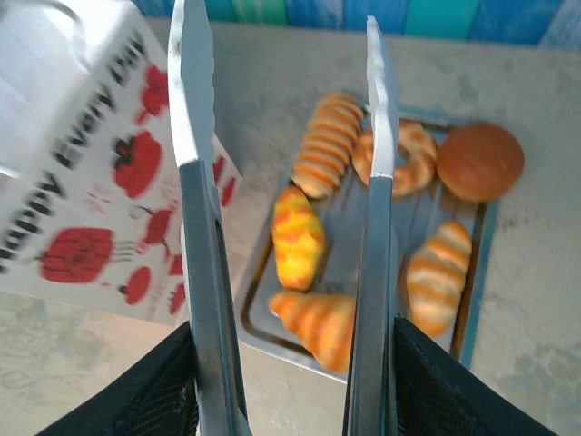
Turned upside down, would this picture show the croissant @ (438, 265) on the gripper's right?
No.

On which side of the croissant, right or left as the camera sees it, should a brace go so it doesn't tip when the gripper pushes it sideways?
Right.

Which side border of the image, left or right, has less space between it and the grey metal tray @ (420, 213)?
Right.

